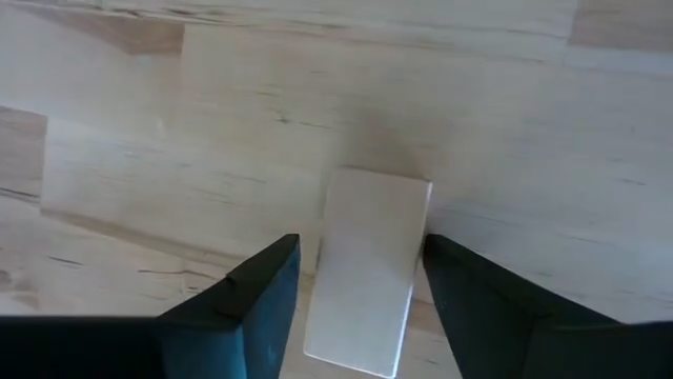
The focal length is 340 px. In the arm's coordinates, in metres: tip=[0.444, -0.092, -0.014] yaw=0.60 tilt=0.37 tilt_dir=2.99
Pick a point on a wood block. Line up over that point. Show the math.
Wood block: pixel (376, 201)
Where the gripper would land: (370, 252)
Offset right in the picture ≈ 0.004 m
Offset up in the picture ≈ 0.018 m
Picture right, in the arm's axes = (cos(yaw), sin(yaw)) = (cos(0.60), sin(0.60)) = (0.825, 0.565)
Picture up, in the arm's axes = (-sin(yaw), cos(yaw)) = (-0.565, 0.825)
Move = offset right * picture right + offset up * picture up = 0.004 * (0.825, 0.565) + 0.018 * (-0.565, 0.825) = (-0.007, 0.017) m
Goal = tip + move = (0.444, -0.092) + (-0.007, 0.017) = (0.437, -0.075) m
Length of the move = sqrt((-0.007)^2 + 0.017^2) = 0.018 m
Lined up already (within 0.02 m)? 0.018 < 0.02, so yes
